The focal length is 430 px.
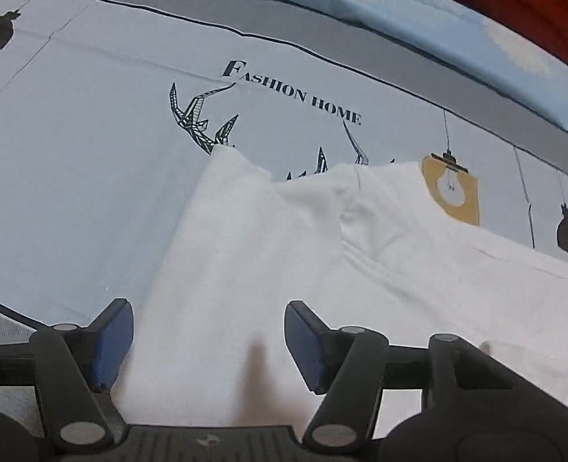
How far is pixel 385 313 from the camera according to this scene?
272mm

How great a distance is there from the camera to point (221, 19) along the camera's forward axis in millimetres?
395

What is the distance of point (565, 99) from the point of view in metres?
0.50

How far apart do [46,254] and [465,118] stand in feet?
1.34

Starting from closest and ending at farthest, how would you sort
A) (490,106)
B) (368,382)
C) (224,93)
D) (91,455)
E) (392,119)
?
1. (91,455)
2. (368,382)
3. (224,93)
4. (392,119)
5. (490,106)

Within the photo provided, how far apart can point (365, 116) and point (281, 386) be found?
25.0 centimetres

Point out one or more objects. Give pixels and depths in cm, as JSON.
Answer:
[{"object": "white cotton garment", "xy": [279, 257], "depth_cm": 25.9}]

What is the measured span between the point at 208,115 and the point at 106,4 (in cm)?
19.4

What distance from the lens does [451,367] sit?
8.7cm

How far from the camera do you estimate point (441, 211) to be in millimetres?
329

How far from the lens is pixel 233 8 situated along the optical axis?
0.41 m

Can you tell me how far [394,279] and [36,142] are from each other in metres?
0.27

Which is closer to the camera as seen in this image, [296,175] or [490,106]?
[296,175]

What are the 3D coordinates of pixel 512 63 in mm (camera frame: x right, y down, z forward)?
(322, -218, 493)

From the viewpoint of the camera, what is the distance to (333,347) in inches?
4.30

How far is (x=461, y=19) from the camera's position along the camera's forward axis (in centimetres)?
51.2

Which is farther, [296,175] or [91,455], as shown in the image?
[296,175]

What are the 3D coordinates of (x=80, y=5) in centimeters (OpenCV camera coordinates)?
(-20.3, -23.4, 36.0)
